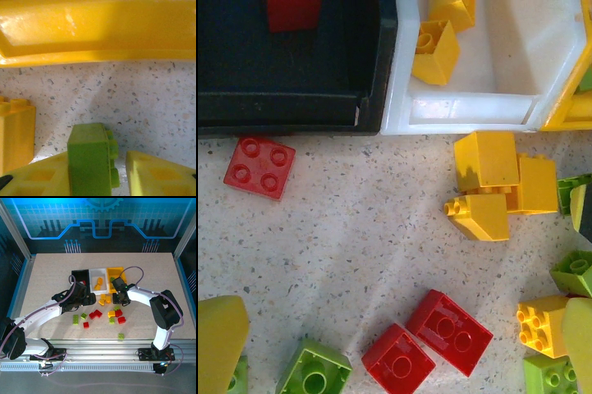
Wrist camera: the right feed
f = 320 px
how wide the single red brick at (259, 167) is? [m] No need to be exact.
Approximately 0.03 metres.
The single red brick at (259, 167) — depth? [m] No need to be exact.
0.18 metres.
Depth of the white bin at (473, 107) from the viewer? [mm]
That's 205 millimetres.
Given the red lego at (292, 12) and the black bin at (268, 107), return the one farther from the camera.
It would be the red lego.
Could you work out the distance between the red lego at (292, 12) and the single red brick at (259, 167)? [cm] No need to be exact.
The distance is about 10 centimetres.
